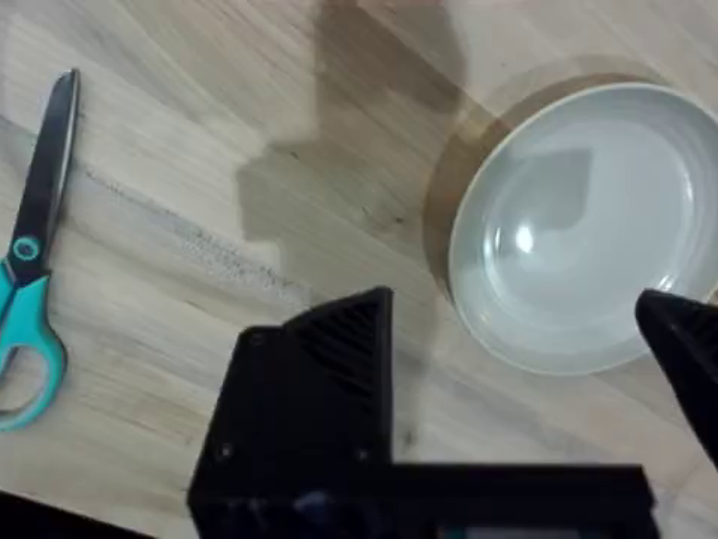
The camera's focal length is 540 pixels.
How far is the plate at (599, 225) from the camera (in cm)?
30.7
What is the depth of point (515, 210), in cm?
31.7
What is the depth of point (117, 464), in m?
0.351
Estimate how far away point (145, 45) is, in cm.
25.2
